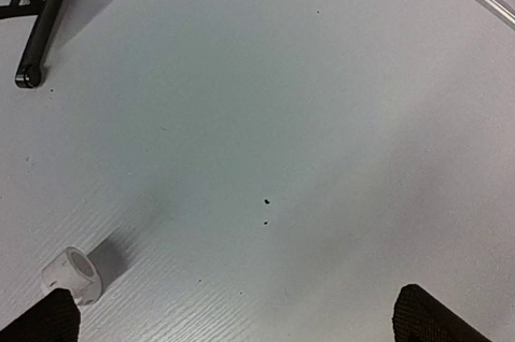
Assuming x increases rightward, does the fitting at x=72, y=274 have a smaller x-coordinate than the image's centre pixel? Answer: Yes
Where should a text box go to avoid covering the fitting at x=72, y=274, right or left? Answer: Right
